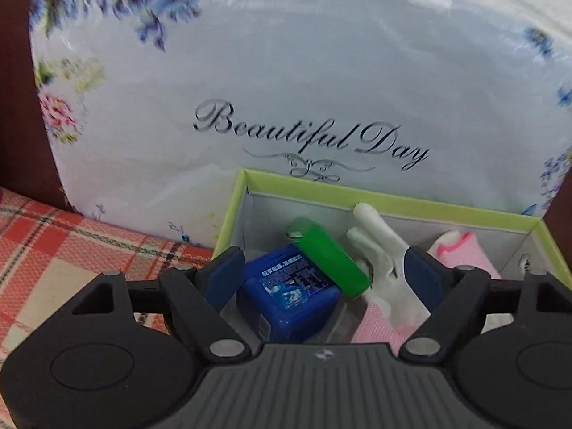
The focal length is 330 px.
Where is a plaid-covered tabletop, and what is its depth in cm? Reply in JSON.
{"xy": [51, 251], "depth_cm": 22.7}
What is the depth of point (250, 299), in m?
0.206
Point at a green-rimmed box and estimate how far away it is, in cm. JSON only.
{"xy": [417, 203], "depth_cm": 25.6}
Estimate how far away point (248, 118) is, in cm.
22.4
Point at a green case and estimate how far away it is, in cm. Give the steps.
Pixel: (333, 259)
Endpoints: (319, 268), (340, 246)
Apparent size = √((340 - 319)² + (268 - 246)²) = 30 px
Actual size ≈ 2.1 cm
Depth = focal length × actual size / apparent size = 330 × 2.1 / 30 = 23.1 cm
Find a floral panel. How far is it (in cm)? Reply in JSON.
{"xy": [306, 69], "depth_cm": 20.5}
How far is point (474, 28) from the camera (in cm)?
18.8
